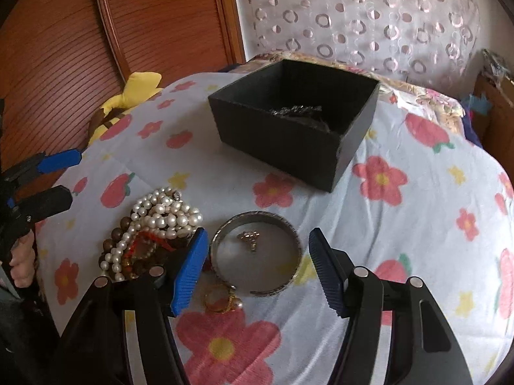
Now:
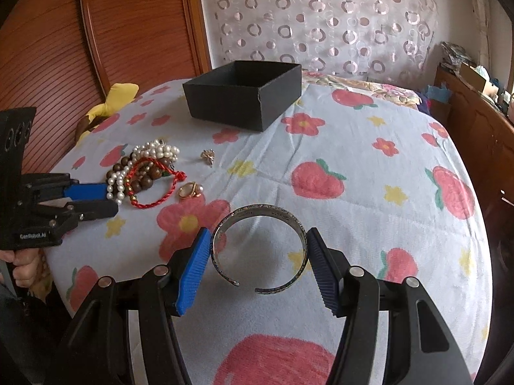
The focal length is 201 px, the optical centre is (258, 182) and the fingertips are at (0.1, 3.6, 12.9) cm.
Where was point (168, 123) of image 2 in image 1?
[189, 148]
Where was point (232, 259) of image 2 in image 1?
out of view
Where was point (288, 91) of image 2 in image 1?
[364, 123]
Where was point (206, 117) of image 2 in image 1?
[243, 147]
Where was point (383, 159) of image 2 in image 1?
[465, 248]
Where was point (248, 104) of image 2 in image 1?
[318, 154]
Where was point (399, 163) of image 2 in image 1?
[477, 252]
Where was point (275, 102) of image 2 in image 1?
[351, 148]
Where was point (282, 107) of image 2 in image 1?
[355, 147]
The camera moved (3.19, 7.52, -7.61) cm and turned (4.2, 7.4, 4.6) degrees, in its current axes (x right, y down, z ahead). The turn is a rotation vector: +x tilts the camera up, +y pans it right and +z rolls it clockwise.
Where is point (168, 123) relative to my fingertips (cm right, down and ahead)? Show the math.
In image 1: (189, 148)
Lens distortion: too large to triangulate
Depth ≈ 28.1 cm
Right of the camera ≈ -14.0 cm
Down from the camera ≈ -9.0 cm
Offset = (right, down, depth) − fingertips = (-14.0, -9.0, 28.1) − (0.1, 3.6, 12.9) = (-14.1, -12.6, 15.2) cm
Between the fingers? no
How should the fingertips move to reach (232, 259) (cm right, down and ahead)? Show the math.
In image 1: out of view, so can't triangulate
Depth ≈ 13.1 cm
Right of the camera ≈ -1.8 cm
Down from the camera ≈ 5.3 cm
Offset = (right, down, depth) − fingertips = (-1.8, 5.3, 13.1) − (0.1, 3.6, 12.9) = (-1.9, 1.7, 0.2) cm
Between the fingers? maybe
